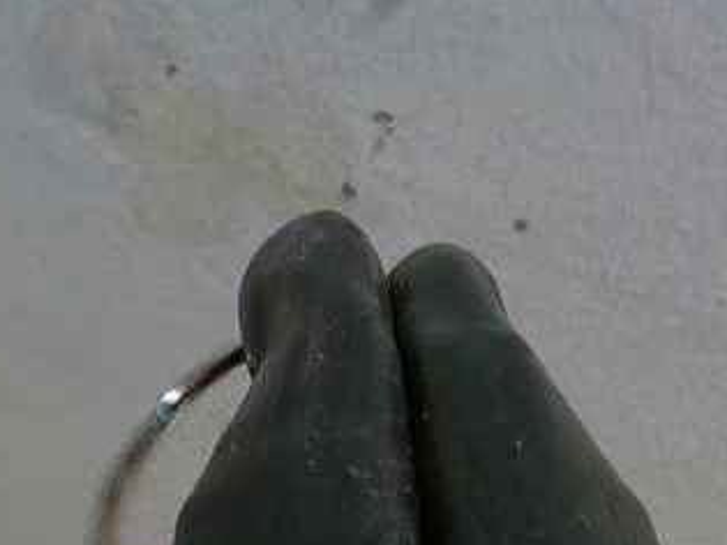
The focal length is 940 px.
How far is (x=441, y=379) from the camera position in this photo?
73mm

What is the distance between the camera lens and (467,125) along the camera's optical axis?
28.0cm

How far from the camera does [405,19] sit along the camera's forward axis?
27.5 centimetres

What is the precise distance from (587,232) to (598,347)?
3.8 cm

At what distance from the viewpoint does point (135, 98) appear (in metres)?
0.299

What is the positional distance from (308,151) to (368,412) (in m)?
0.232

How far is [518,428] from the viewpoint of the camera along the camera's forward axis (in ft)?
0.221

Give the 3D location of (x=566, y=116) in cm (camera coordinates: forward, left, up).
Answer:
(27.2, -5.8, 4.5)

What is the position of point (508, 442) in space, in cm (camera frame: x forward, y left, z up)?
(6.6, -1.0, -1.2)

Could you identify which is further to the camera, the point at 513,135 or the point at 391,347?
the point at 513,135

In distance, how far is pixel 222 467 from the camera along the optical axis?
0.066 meters

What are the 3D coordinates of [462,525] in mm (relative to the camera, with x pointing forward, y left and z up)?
(62, -6, -16)

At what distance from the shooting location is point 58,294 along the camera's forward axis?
12.96 inches

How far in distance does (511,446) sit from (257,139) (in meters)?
0.240

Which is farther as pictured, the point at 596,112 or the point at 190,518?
the point at 596,112

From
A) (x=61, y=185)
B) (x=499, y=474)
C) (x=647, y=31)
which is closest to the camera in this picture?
(x=499, y=474)

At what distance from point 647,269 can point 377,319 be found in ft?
0.717

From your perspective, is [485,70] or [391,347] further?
[485,70]

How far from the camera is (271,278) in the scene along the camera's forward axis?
0.094 m

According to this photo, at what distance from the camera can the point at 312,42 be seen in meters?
0.283

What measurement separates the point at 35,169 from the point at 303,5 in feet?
0.361

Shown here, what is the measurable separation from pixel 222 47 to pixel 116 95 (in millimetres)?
41

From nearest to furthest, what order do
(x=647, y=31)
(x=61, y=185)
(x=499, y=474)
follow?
(x=499, y=474) < (x=647, y=31) < (x=61, y=185)
